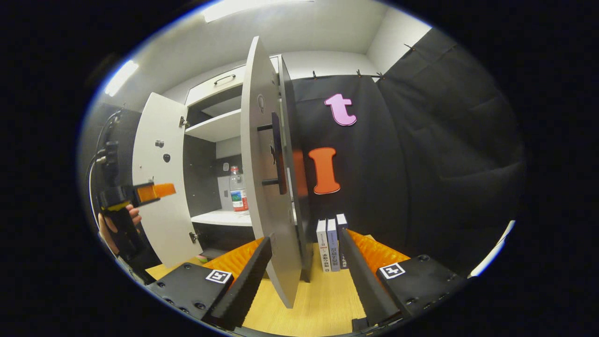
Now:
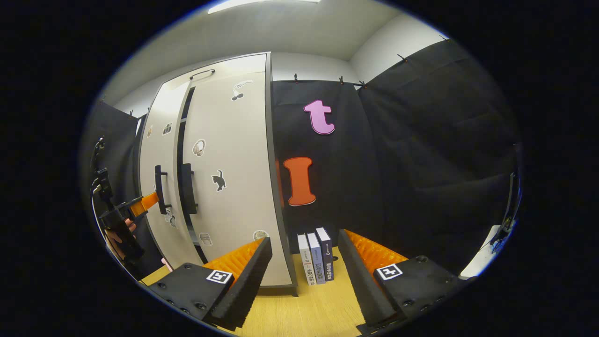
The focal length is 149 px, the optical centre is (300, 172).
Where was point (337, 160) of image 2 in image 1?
[360, 150]
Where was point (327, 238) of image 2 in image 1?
[345, 222]
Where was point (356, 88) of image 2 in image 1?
[375, 79]
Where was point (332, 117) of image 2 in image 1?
[354, 108]
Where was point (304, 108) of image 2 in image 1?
[325, 102]
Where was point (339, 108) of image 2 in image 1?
[359, 100]
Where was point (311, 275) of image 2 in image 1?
[327, 261]
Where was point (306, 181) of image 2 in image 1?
[331, 170]
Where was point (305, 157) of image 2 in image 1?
[329, 148]
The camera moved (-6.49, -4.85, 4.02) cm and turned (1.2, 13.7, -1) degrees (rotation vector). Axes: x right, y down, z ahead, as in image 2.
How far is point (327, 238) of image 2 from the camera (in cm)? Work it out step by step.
In image 1: (345, 222)
Lens distortion: too large to triangulate
Depth ≈ 50.0 cm
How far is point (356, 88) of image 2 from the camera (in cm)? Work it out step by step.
In image 1: (375, 79)
Lens distortion: too large to triangulate
Depth ≈ 101.7 cm
